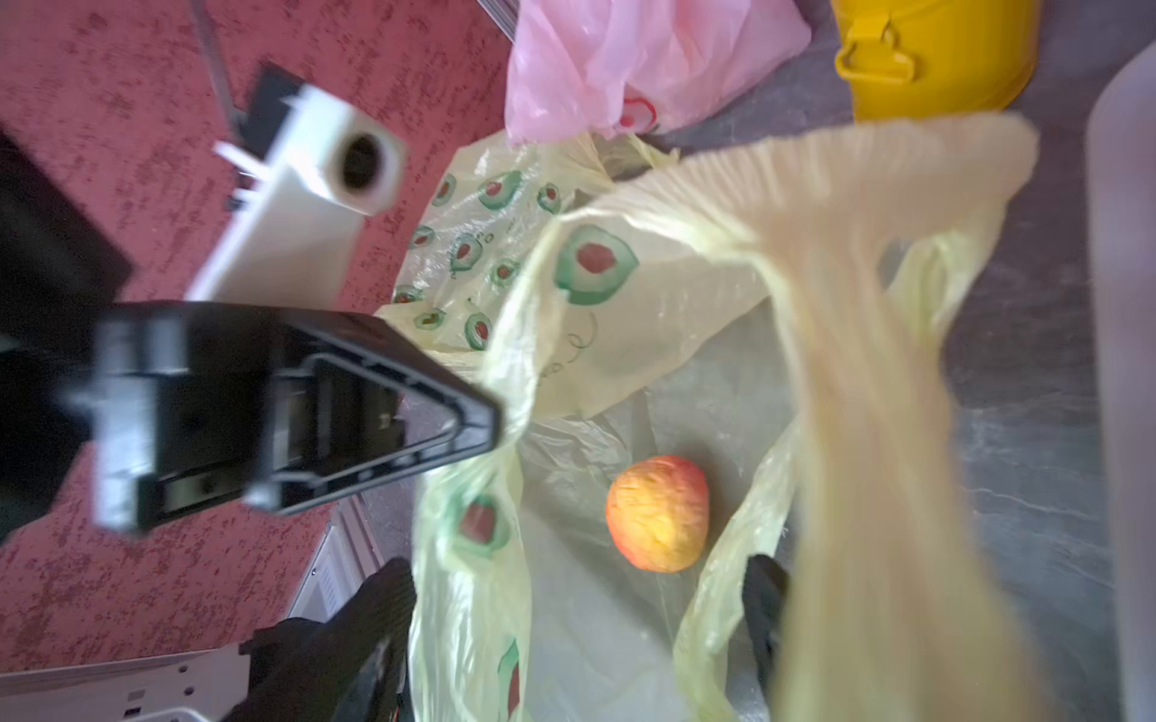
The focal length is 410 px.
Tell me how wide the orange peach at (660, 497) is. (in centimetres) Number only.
6.5
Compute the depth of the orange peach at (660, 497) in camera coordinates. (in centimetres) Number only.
25.7
